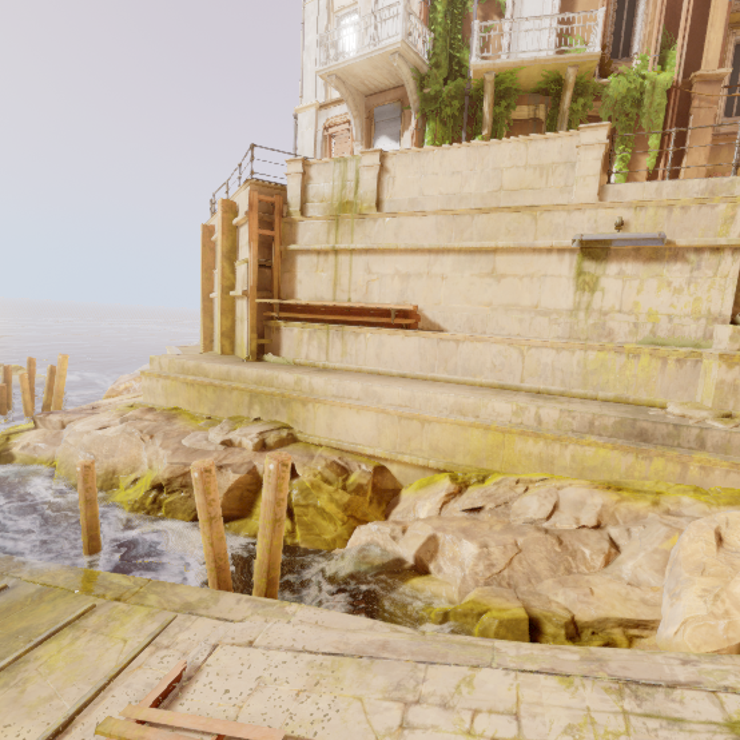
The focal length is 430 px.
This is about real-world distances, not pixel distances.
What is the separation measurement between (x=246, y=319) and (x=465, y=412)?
7.27m

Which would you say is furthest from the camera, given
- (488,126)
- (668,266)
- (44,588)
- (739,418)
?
(488,126)

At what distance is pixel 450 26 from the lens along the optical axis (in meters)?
14.6

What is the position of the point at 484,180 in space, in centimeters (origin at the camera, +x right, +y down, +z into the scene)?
(270, -442, 1010)

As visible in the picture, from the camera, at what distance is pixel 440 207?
10.6 m

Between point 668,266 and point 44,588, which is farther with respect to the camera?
point 668,266

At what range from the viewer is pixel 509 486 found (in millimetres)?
7636

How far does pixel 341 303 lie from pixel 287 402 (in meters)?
2.85

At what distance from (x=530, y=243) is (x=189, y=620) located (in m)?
9.41

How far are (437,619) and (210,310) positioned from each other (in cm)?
1485

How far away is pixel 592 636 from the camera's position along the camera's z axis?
538cm

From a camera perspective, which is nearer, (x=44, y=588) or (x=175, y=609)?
(x=175, y=609)

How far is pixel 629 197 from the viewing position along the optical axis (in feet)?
28.9

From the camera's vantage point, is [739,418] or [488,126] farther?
[488,126]

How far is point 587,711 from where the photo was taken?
3.70 metres

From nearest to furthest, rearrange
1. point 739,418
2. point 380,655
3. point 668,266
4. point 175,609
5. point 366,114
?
point 380,655, point 175,609, point 739,418, point 668,266, point 366,114

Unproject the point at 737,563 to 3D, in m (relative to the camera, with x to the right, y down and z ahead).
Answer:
(4.52, 2.37, 4.99)

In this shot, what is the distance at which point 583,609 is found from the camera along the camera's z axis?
555 centimetres

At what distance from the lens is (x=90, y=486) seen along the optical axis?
7.42 metres

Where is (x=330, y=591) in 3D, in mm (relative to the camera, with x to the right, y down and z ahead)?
(-686, 3913, 7454)

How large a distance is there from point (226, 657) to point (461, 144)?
1088 centimetres

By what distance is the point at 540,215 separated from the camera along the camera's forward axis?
31.2ft

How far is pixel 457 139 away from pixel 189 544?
48.5 ft
